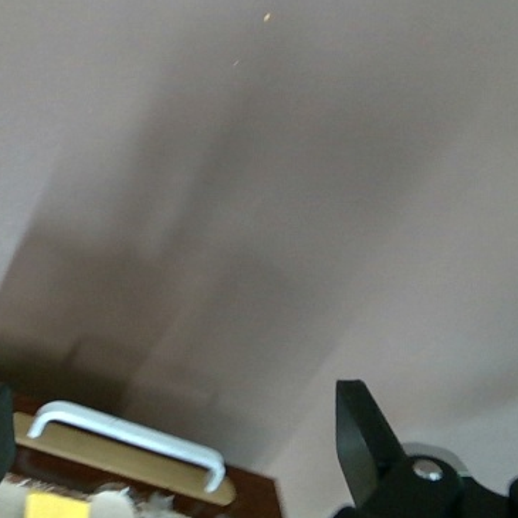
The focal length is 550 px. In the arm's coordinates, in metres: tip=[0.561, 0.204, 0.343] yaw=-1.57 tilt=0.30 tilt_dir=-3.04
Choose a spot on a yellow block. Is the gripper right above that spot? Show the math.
Yellow block: pixel (47, 510)
Where the gripper would land: (180, 99)
Offset right in the image ≈ -0.116 m
Offset up in the image ≈ -0.291 m
Image right, in the arm's axes = (cos(yaw), sin(yaw)) = (cos(-1.57), sin(-1.57)) = (0.001, -1.000)
Image up, in the arm's axes = (-sin(yaw), cos(yaw)) = (1.000, 0.001)
Move = offset right × image right + offset up × image up = -0.116 × (0.001, -1.000) + (-0.291) × (1.000, 0.001) = (-0.291, 0.116) m
Target = tip + move = (0.561, 0.204) + (-0.291, 0.116) = (0.270, 0.320) m
Distance to move = √((-0.291)² + 0.116²) = 0.313 m
Lined up (within 0.02 m)? 0.313 ≥ 0.02, so no
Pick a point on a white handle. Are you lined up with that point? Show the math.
White handle: pixel (60, 410)
Where the gripper would land: (180, 99)
Offset right in the image ≈ -0.101 m
Offset up in the image ≈ -0.211 m
Image right, in the arm's axes = (cos(yaw), sin(yaw)) = (cos(-1.57), sin(-1.57)) = (0.001, -1.000)
Image up, in the arm's axes = (-sin(yaw), cos(yaw)) = (1.000, 0.001)
Move = offset right × image right + offset up × image up = -0.101 × (0.001, -1.000) + (-0.211) × (1.000, 0.001) = (-0.211, 0.101) m
Target = tip + move = (0.561, 0.204) + (-0.211, 0.101) = (0.350, 0.305) m
Distance to move = √((-0.211)² + 0.101²) = 0.234 m
Lined up (within 0.02 m)? 0.234 ≥ 0.02, so no
